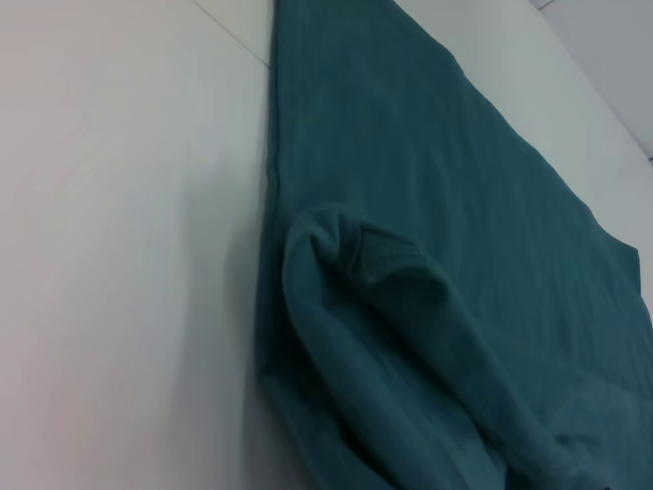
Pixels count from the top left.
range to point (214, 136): 0.269 meters
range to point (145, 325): 0.204 meters
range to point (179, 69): 0.269 meters
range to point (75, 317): 0.188 meters
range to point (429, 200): 0.393 meters
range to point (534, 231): 0.513 meters
